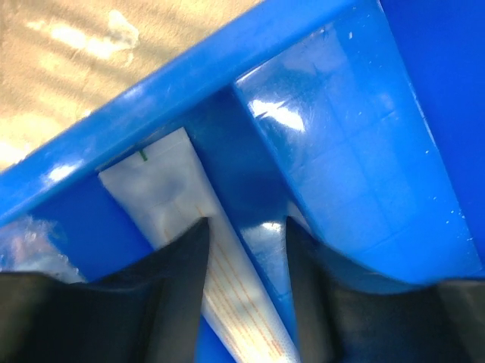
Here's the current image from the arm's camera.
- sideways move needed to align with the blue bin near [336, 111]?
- Right by 46 mm
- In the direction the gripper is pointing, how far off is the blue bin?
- 46 mm
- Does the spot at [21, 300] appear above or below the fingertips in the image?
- Below
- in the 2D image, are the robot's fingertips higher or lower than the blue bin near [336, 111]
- Lower
